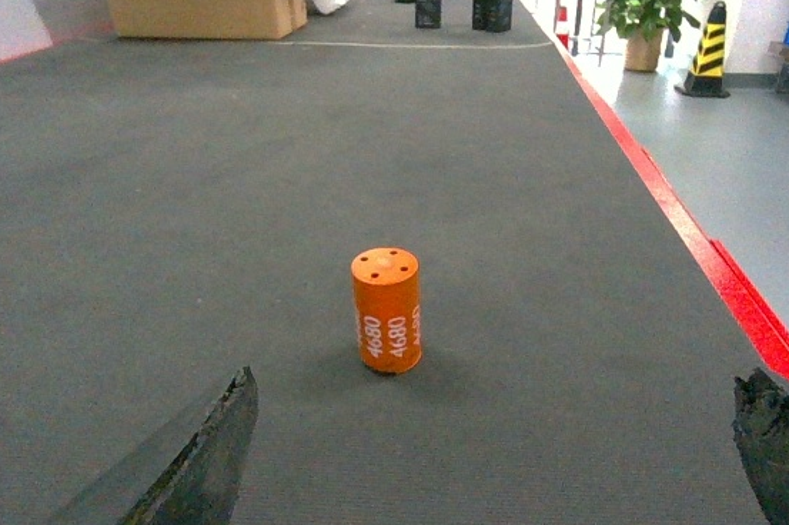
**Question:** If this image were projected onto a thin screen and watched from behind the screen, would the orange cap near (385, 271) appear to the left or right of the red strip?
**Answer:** right

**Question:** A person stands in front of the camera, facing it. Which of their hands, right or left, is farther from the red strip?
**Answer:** right

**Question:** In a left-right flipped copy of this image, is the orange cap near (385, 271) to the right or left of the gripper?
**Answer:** right

